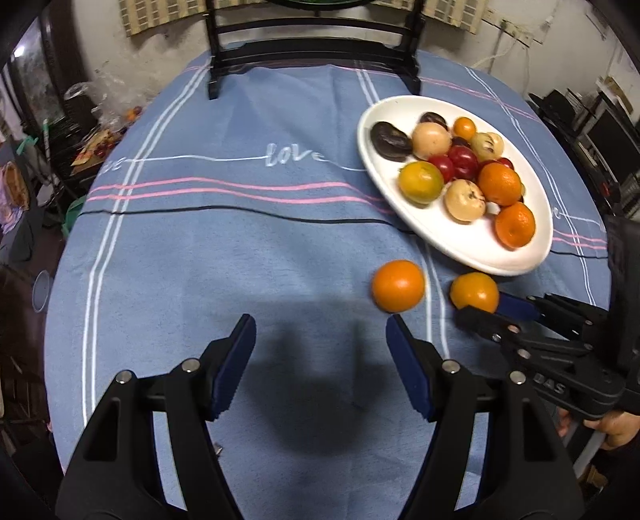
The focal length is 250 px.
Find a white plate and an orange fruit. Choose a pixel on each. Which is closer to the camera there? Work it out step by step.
White plate: at (474, 244), depth ≈ 19.9 cm
Orange fruit: at (399, 282), depth ≈ 15.7 cm
Comparison: 15.7 < 19.9
Answer: orange fruit
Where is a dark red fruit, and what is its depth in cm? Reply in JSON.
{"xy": [443, 163], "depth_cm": 20.5}
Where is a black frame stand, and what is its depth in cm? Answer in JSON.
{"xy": [399, 58], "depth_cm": 32.8}
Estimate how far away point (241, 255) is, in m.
0.186
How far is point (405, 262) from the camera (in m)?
0.169
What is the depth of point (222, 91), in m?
0.304
